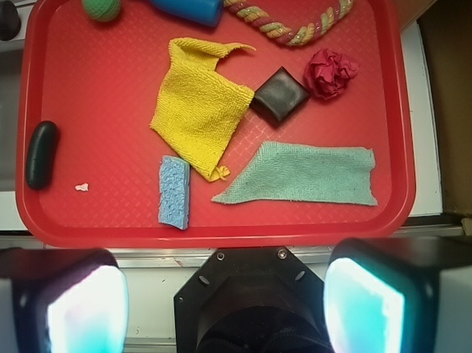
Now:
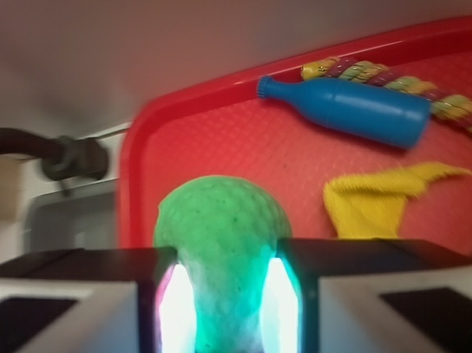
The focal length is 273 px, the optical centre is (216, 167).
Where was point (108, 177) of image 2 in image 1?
[17, 38]
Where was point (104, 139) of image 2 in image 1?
[21, 8]
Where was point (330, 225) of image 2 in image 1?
hidden
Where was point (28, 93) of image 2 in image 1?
out of view
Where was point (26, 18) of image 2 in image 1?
out of view
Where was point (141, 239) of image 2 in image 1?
[42, 81]
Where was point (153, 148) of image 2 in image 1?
[59, 16]
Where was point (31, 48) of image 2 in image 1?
out of view
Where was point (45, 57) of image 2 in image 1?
out of view
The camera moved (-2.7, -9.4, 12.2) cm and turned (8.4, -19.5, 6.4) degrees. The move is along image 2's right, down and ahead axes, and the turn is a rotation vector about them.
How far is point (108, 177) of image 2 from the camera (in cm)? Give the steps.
Same point in image 1: (17, 38)
Lens distortion: too large to triangulate
Estimated depth ≈ 26.1 cm
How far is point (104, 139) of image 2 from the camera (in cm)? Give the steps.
Same point in image 1: (21, 8)
Lens distortion: too large to triangulate
Estimated depth ≈ 27.1 cm
